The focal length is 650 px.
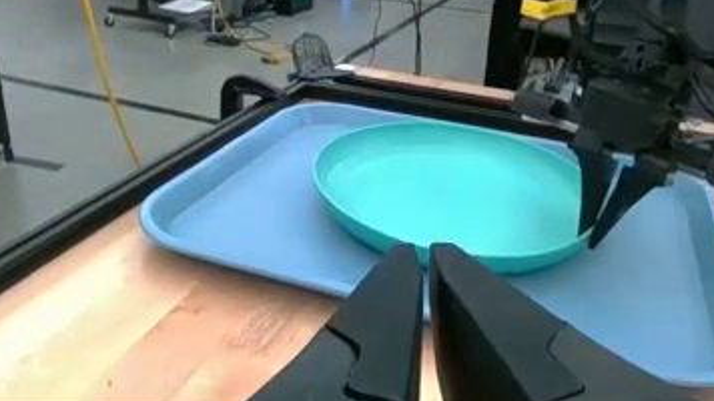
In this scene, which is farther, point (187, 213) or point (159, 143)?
point (159, 143)

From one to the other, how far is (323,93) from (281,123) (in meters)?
0.151

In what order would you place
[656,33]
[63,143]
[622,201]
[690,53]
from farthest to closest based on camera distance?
[63,143] > [622,201] > [656,33] > [690,53]

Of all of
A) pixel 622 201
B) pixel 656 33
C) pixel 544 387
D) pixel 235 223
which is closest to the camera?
pixel 544 387

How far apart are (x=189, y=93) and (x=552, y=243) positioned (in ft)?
9.531

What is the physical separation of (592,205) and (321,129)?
0.329m

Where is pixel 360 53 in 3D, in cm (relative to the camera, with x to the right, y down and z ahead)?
(1.6, -82.3, 356.6)

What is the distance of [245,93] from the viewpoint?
31.42 inches

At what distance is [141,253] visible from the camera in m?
0.493

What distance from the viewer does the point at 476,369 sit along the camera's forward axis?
0.080 meters

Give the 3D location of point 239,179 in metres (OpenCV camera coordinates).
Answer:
(-0.109, -0.020, 0.604)

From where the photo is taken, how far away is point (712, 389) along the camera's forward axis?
39.5 cm

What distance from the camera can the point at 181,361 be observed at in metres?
0.395

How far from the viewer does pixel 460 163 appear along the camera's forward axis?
0.651 metres

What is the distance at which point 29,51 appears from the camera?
147.07 inches

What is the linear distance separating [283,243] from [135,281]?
0.114 metres

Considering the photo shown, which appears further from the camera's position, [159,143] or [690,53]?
[159,143]

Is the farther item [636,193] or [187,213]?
[187,213]

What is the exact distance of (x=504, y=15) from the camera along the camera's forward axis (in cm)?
115.7

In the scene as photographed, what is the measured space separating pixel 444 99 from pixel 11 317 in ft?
1.880

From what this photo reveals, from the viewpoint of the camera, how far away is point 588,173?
49.2 cm

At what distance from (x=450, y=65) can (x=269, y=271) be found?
2.938m

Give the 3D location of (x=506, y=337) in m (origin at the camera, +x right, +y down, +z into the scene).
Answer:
(0.016, 0.015, 0.073)
